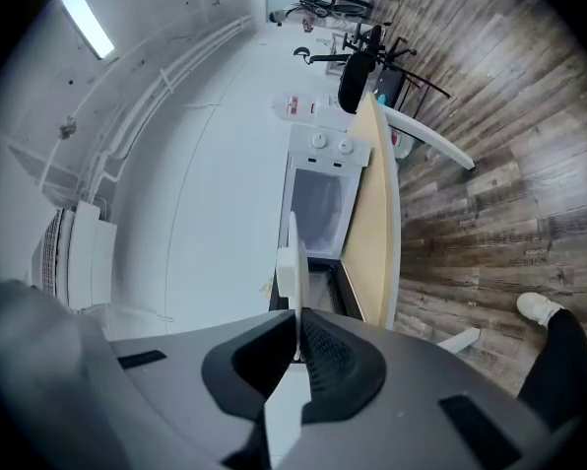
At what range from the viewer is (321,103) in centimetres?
122.1

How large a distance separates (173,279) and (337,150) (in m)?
1.662

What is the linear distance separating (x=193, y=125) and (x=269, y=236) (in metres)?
1.797

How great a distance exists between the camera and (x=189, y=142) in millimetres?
1425

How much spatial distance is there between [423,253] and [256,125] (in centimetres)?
205.6

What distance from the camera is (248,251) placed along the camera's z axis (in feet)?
4.160

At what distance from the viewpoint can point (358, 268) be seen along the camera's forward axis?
0.407m

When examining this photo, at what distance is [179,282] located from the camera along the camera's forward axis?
119.4 cm

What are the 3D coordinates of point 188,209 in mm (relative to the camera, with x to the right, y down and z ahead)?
(-1044, -255, 1305)

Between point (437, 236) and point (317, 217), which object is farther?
point (437, 236)

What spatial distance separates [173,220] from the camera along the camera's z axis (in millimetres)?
1280

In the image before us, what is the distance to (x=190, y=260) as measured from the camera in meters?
1.231

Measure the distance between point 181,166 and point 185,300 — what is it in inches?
55.94

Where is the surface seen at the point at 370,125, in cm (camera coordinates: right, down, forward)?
(25.2, -36.3, 39.0)

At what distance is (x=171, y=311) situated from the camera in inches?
45.09

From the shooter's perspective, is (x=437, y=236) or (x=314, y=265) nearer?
(x=314, y=265)

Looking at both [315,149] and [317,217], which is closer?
[315,149]

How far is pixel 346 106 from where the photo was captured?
0.763m

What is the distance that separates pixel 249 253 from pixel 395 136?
1.565m

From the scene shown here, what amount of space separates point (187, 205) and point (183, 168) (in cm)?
46.6

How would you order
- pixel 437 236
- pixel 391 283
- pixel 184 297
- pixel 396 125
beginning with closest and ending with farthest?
pixel 391 283 → pixel 396 125 → pixel 437 236 → pixel 184 297

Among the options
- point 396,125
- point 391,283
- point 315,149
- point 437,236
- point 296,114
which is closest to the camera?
point 391,283

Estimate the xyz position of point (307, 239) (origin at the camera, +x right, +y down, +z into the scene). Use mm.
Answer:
(53, 18, 545)
